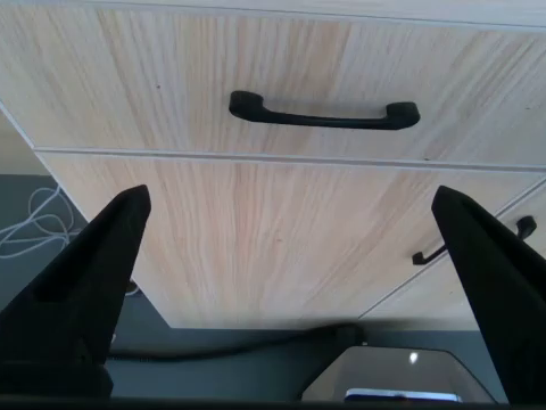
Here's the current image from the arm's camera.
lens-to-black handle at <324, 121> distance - 9.6 inches
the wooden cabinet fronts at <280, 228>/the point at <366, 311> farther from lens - the point at <366, 311>
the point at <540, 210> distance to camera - 15.3 inches
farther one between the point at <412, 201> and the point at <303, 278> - the point at <303, 278>
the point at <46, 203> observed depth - 39.0 inches
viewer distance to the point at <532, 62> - 8.7 inches
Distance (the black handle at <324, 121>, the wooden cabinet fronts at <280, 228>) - 7.5 inches
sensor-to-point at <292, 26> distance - 7.8 inches
